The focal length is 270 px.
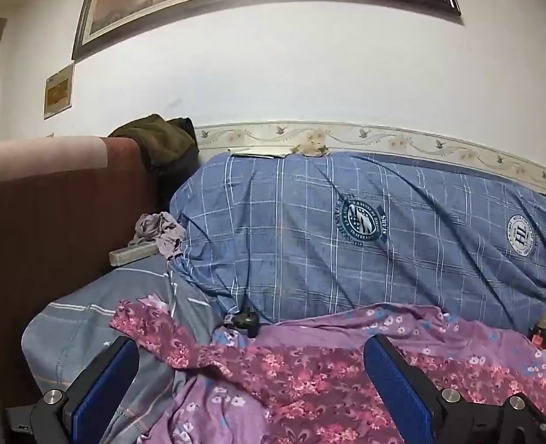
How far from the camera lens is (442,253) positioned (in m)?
0.65

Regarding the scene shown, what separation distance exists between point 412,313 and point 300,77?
33.77 inches

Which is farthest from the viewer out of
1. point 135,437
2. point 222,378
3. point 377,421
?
point 222,378

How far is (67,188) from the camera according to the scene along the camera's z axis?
52.3cm

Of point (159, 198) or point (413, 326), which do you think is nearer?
point (413, 326)

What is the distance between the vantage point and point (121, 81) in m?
1.01

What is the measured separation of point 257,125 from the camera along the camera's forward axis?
971 millimetres

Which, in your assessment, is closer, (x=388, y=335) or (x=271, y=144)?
(x=388, y=335)

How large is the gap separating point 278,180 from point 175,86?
25.24 inches

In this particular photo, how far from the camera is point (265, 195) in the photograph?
76.7cm

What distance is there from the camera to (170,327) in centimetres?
58.1

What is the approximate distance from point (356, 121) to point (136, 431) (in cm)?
106.6

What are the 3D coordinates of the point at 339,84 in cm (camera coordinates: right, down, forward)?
(24.4, -50.4, 89.2)

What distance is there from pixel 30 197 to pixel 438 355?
3.506ft

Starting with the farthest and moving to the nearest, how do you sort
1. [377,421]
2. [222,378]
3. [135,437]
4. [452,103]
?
[452,103]
[222,378]
[377,421]
[135,437]

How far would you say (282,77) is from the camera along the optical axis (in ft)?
3.03

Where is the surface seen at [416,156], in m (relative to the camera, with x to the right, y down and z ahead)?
(0.515, -0.249, 0.876)

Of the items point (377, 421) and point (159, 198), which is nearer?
point (377, 421)

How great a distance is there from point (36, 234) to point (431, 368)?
39.45 inches

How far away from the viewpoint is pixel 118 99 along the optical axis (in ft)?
3.40

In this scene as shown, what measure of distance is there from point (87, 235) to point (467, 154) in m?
1.27

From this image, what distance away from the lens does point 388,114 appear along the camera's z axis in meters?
0.88

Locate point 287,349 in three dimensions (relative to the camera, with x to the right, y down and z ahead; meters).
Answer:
(0.042, 0.320, 0.643)
